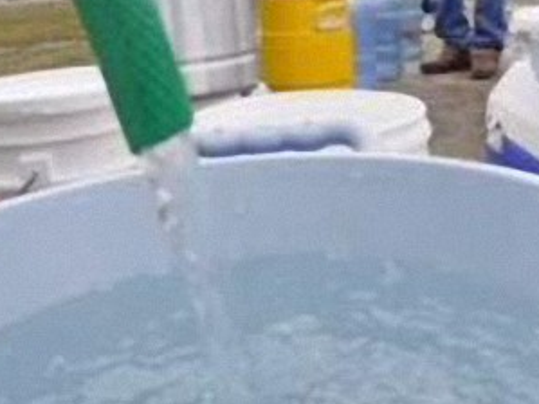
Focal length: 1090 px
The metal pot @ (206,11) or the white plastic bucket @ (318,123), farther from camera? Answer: My answer is the metal pot.
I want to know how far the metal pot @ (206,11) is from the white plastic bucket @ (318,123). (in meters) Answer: Around 1.10 m, point to point.
